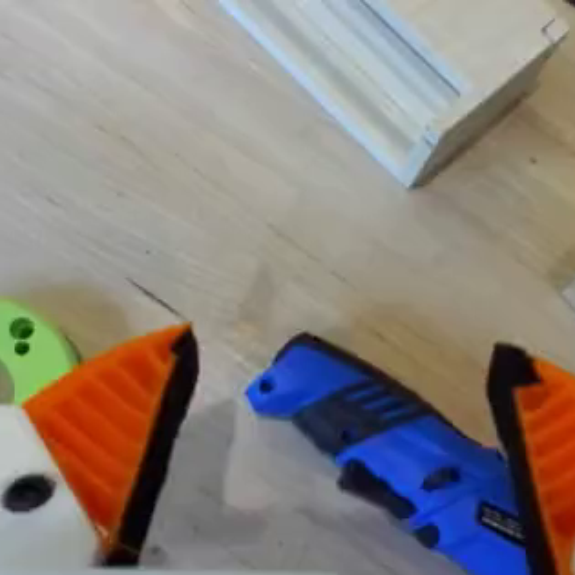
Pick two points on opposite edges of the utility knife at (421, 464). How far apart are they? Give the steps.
True size ~ 4.7 cm
Edge pixels: (389, 511), (451, 423)
Size in the image = sqrt((451 - 389)**2 + (511 - 423)**2) = 108 px
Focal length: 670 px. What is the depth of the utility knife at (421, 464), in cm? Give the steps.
Distance from the camera = focal length * true size / size in the image = 670 * 4.7 / 108 = 29.2 cm
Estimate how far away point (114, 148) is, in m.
0.344
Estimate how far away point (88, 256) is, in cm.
32.4
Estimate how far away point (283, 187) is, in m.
0.356
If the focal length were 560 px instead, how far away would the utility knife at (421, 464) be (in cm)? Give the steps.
Distance from the camera = focal length * true size / size in the image = 560 * 4.7 / 108 = 24.4 cm
